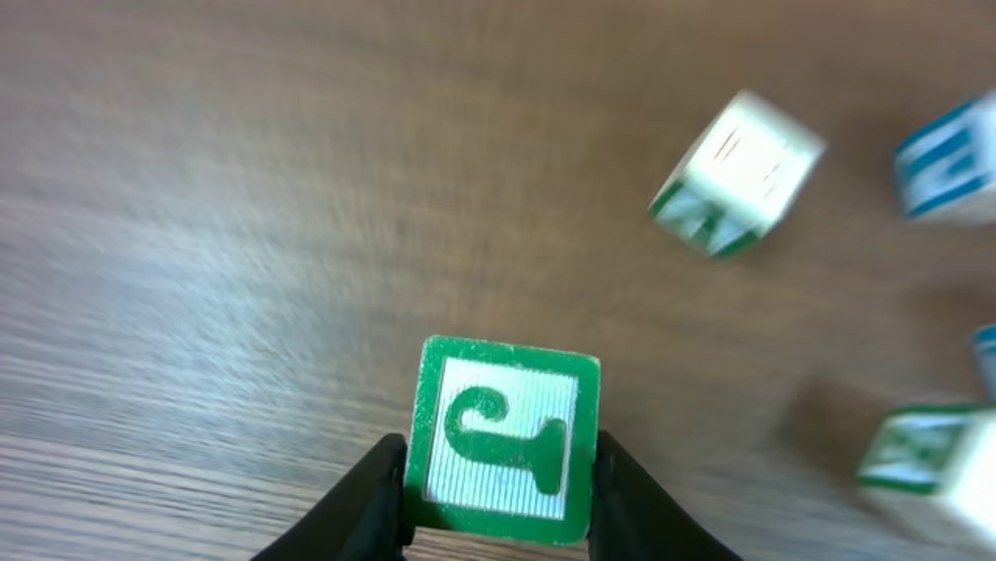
From the camera's view, does putting your hand on the left side of the green-edged cube at [506, 396] and pushing move the green-edged cube at [506, 396] toward the blue-sided cube at [945, 156]? Answer: yes
After flipping this image so top swaps with bottom, is the blue-sided cube at [945, 156] on the right or left? Answer: right
If I tell someone to run a cable straight from the camera to one object, which needs more cable, the green-edged cube at [506, 396] or the blue-sided cube at [945, 156]? Answer: the blue-sided cube
